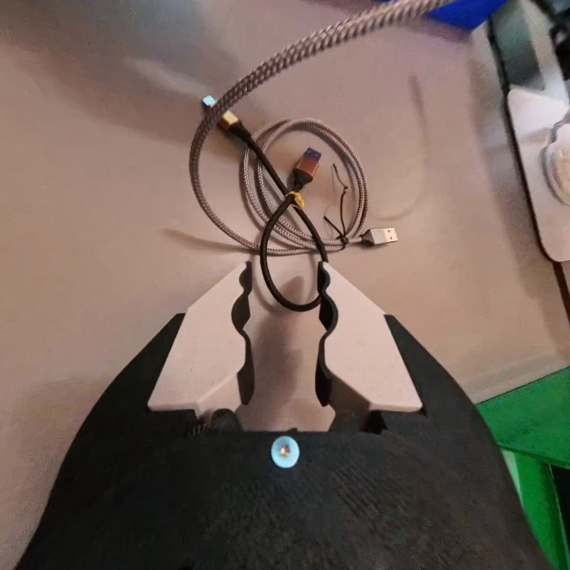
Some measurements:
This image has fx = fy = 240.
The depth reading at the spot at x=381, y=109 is 22.2 cm.
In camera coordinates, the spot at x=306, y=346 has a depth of 16.7 cm.
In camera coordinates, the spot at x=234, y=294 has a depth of 10.3 cm.
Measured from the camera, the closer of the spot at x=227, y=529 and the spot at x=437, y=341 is the spot at x=227, y=529.
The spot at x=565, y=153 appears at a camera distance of 31.8 cm.
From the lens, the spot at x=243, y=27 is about 18.1 cm away.
